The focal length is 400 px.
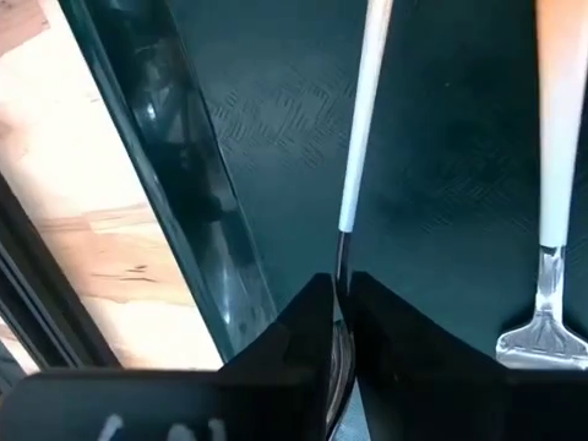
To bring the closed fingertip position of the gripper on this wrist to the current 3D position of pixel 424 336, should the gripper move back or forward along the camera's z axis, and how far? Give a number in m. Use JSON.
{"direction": "back", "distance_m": 0.040}

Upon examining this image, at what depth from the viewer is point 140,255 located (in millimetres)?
200

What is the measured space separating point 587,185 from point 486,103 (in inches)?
1.24

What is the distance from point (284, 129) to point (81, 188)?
122mm

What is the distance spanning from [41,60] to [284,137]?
0.112 m

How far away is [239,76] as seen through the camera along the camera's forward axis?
0.124 metres

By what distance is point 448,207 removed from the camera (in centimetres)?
11.4

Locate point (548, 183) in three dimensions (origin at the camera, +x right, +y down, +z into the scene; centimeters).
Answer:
(6.0, -0.9, 9.2)

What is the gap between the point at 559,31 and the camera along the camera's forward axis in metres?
0.079

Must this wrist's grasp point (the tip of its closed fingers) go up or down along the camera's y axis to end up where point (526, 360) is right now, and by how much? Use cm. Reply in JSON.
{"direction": "down", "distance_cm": 2.5}

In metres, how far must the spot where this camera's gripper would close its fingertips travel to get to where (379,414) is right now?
0.034

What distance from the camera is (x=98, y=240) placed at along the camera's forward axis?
211 mm

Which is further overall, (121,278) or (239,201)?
(121,278)

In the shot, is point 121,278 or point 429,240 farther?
point 121,278

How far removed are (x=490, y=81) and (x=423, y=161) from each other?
0.085 feet

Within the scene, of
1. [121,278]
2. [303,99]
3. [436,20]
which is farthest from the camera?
[121,278]

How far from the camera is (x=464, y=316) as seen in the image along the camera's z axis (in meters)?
0.130

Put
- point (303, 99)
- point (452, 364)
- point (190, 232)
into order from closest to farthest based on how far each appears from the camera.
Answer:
point (452, 364) < point (303, 99) < point (190, 232)

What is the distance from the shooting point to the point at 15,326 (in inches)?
10.98

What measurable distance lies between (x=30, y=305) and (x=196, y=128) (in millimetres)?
194

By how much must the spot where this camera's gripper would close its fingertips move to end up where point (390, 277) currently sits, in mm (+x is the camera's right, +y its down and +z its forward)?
(21, 1, 27)

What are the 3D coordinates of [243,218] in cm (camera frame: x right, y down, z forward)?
(-2.0, -0.1, 15.3)

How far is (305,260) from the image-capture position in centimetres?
15.0

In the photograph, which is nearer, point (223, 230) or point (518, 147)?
point (518, 147)

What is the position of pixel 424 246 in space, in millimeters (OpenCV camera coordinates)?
(41, 8, 124)

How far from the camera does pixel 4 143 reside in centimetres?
20.6
